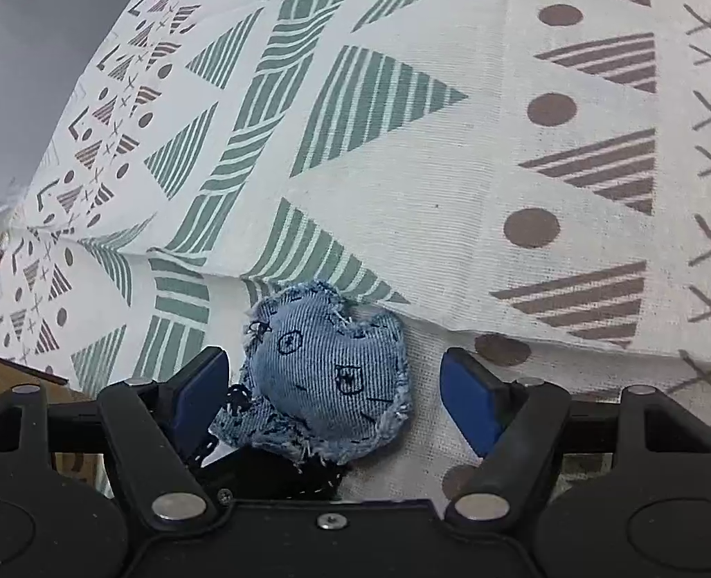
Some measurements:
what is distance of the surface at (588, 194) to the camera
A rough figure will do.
Roughly 15 centimeters

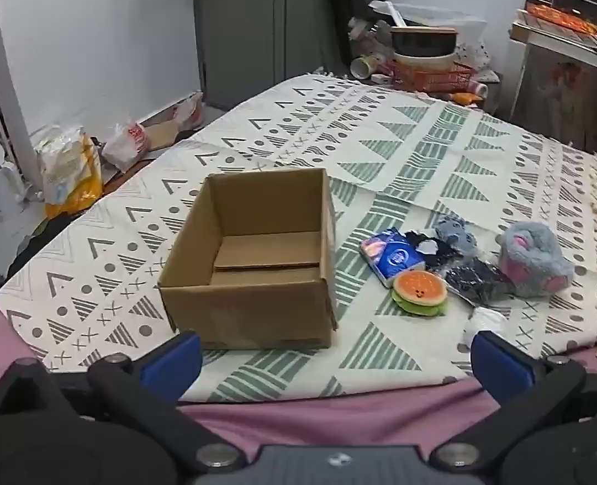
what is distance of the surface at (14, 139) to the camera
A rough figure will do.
Roughly 136 centimeters

